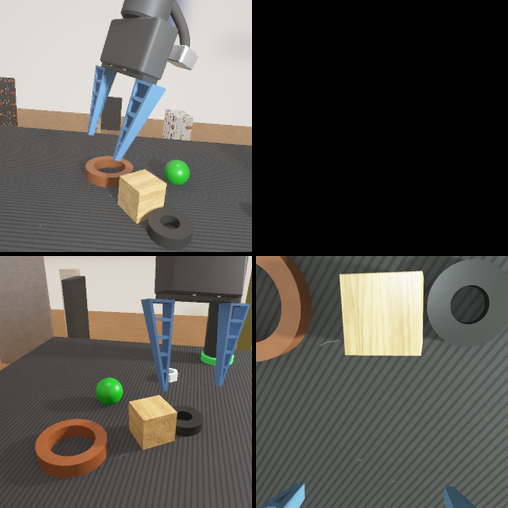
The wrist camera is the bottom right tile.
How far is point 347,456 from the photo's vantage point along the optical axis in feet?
1.012

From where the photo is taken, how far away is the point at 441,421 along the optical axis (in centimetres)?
27.6

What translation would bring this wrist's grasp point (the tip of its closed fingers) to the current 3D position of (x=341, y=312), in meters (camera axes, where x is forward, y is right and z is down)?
(0.115, -0.036, -0.130)

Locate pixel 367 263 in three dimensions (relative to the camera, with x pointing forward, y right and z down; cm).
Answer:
(24.2, -1.4, -11.0)

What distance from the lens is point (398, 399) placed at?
27.7 cm

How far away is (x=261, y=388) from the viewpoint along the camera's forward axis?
0.301 metres

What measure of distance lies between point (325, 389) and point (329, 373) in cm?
1.9

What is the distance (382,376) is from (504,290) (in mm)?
135

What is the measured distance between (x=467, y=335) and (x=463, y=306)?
3.1 centimetres

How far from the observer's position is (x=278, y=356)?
0.285m

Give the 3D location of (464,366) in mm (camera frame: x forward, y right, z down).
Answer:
(255, 81, -15)

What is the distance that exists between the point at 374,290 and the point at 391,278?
1.5cm

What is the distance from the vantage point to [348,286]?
0.192 metres

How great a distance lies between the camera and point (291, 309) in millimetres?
242

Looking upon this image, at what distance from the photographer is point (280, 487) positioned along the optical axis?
0.340 metres

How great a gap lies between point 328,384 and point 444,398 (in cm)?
12.5

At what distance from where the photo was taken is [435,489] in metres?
0.302

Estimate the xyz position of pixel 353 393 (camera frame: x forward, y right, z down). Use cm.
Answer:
(28.3, -3.0, 1.3)

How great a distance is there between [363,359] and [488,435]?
0.153 meters
